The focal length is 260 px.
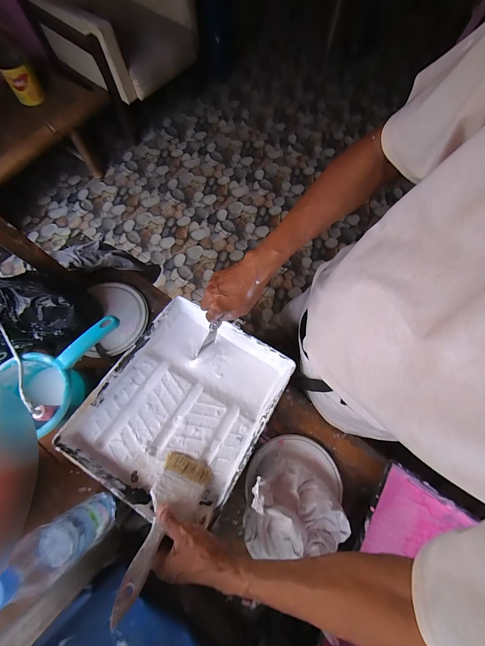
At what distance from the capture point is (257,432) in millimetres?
458

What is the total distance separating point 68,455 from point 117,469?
81 millimetres

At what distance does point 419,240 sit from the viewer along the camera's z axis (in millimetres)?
263

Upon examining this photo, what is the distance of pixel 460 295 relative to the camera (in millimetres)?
211

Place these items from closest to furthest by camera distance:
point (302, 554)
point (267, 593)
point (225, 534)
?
point (267, 593) < point (302, 554) < point (225, 534)

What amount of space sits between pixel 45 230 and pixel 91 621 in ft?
6.037

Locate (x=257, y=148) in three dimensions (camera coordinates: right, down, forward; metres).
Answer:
(0.105, -1.277, 1.862)

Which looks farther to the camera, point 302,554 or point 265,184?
point 265,184

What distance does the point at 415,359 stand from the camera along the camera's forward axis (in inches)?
9.86

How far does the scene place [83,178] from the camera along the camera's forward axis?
172.8cm

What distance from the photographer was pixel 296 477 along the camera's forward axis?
0.465 metres

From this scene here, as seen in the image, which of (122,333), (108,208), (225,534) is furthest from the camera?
(108,208)

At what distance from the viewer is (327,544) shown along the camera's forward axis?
1.371 ft

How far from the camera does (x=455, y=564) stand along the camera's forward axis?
20.9cm

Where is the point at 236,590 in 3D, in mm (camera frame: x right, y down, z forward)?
(-8, 322, 312)

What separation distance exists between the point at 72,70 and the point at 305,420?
237.0 cm

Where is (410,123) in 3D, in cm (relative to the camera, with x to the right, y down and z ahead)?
(17.8, -21.3, 27.4)

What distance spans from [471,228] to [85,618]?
72.4 centimetres

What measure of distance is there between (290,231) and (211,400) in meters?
0.345

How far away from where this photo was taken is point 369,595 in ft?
0.847

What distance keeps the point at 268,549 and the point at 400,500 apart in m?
0.274

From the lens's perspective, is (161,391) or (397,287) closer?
(397,287)

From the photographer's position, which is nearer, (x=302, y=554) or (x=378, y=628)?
(x=378, y=628)
